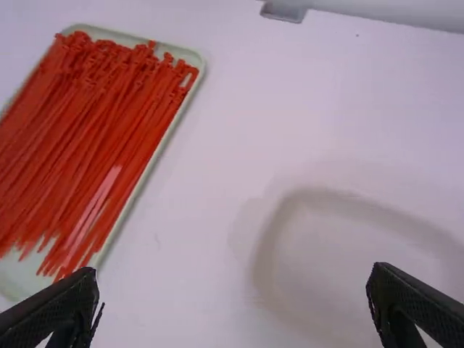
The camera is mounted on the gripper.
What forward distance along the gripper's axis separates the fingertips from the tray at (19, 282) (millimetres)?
165mm

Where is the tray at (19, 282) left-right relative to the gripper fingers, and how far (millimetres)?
245mm to the left

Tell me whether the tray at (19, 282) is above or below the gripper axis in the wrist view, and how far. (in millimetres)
176mm down

